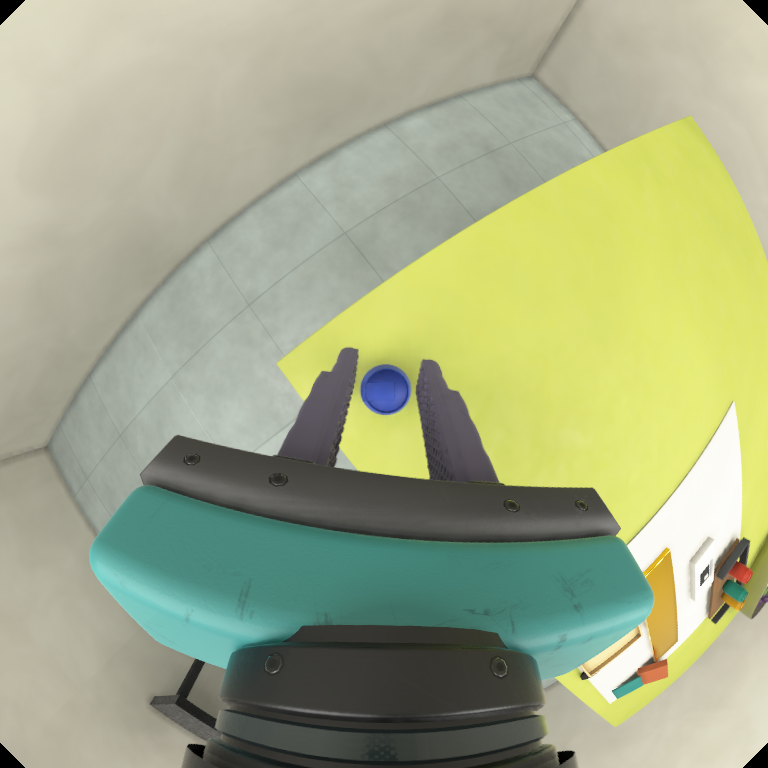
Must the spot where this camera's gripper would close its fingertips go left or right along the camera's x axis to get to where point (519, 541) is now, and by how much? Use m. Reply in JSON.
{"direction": "right", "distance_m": 0.029}

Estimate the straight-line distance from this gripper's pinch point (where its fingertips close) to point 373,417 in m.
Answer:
0.125

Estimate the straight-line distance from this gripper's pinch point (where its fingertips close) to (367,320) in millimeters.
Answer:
124

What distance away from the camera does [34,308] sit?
505mm

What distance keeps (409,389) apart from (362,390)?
3.6cm

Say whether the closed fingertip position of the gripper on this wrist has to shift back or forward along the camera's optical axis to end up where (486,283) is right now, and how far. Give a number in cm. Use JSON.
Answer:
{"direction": "forward", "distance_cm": 11.0}

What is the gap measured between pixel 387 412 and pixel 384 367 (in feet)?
0.111

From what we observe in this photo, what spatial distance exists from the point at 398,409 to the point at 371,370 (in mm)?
37

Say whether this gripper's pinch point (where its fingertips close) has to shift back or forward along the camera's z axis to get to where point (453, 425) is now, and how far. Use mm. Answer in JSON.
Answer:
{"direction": "back", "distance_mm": 80}

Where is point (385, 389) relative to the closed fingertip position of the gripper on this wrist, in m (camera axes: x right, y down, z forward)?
(-0.001, 0.013, 0.024)

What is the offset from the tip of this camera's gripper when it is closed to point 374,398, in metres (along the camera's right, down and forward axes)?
(-0.010, 0.020, 0.024)

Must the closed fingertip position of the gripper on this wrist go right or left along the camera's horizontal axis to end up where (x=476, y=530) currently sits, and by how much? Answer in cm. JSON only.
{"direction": "right", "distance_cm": 1.8}

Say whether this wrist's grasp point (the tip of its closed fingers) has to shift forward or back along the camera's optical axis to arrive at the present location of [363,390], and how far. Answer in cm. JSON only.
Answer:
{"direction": "forward", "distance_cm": 2.4}

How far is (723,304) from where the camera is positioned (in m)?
0.333

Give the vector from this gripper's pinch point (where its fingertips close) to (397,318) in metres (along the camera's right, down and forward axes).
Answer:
(0.011, -0.058, 0.110)

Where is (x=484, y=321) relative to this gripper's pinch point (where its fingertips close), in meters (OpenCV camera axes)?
(0.104, -0.058, 0.113)

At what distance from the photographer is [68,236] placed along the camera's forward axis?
18.22 inches

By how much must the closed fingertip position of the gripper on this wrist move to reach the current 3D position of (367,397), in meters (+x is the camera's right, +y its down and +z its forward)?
(-0.015, 0.019, 0.024)

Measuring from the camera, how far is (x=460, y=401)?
15.1cm

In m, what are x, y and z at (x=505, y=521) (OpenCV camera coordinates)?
(0.029, 0.033, 0.067)
